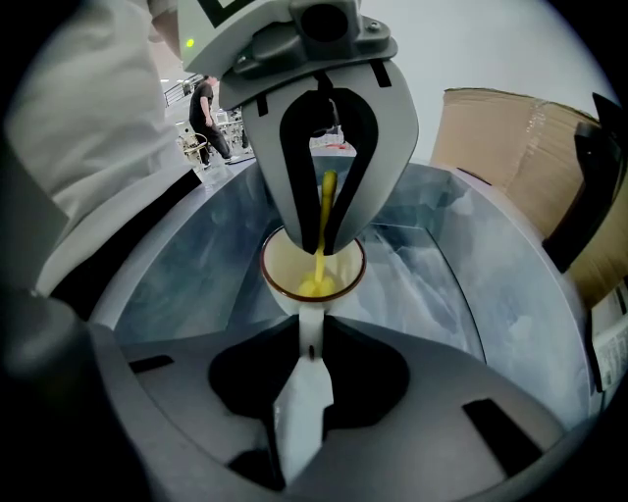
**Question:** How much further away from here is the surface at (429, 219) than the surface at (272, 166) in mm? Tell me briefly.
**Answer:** The difference in camera distance, the surface at (429, 219) minus the surface at (272, 166), is 188 mm.

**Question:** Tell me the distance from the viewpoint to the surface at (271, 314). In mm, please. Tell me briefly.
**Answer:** The range from the camera to the surface at (271, 314) is 169 mm.

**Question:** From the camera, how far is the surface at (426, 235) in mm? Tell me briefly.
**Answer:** The estimated depth of the surface at (426, 235) from the camera is 267 mm.

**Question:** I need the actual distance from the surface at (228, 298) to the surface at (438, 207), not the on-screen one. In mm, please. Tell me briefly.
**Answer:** The surface at (438, 207) lies at a distance from the surface at (228, 298) of about 385 mm.

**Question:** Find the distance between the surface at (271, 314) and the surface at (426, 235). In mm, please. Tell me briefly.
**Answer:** The surface at (271, 314) and the surface at (426, 235) are 324 mm apart.

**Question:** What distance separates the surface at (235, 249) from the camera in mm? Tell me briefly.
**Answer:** Along the camera's viewing axis, the surface at (235, 249) is 175 mm out.

